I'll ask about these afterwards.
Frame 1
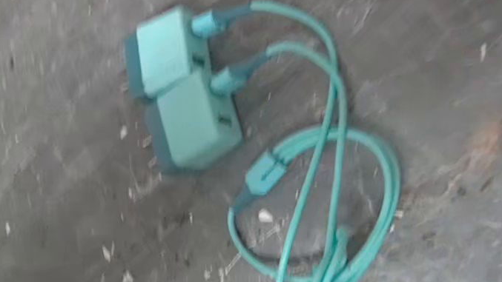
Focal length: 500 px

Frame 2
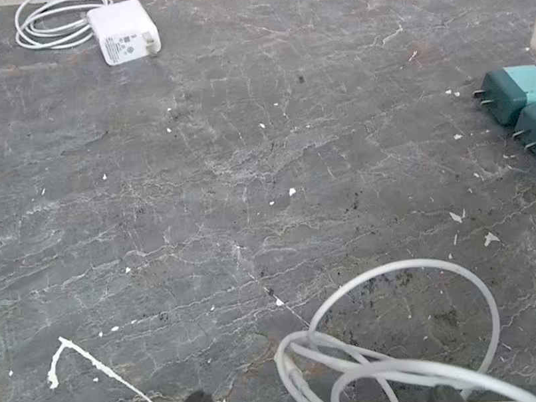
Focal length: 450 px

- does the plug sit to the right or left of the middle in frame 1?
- Left.
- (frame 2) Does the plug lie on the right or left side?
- Right.
